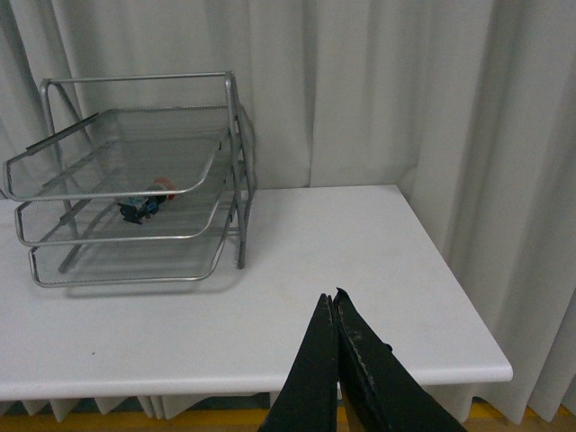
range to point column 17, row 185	46.1 cm
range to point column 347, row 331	8.1 cm
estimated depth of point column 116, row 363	41.0 cm
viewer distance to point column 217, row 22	59.9 cm
